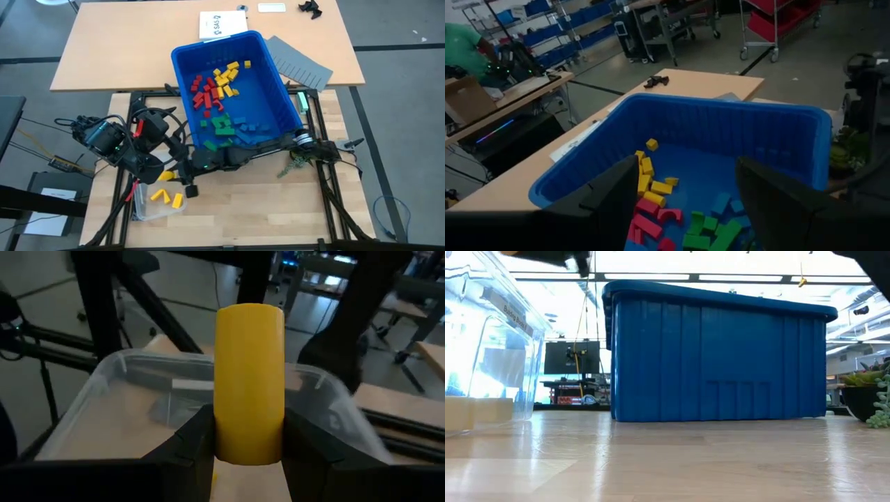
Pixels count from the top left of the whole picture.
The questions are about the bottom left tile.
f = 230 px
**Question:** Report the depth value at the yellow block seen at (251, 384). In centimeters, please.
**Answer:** 8.1cm.

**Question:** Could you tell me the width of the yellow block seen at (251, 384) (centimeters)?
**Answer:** 2.7cm.

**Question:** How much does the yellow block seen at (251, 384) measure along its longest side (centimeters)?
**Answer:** 5.8cm.

